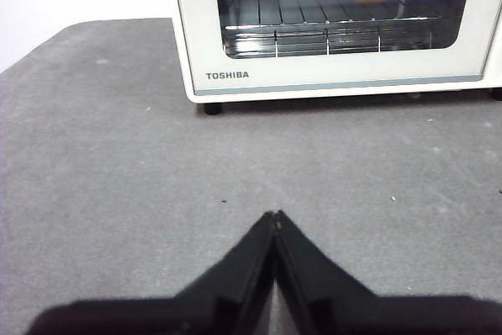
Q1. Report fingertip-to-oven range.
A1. ~27.1 cm.

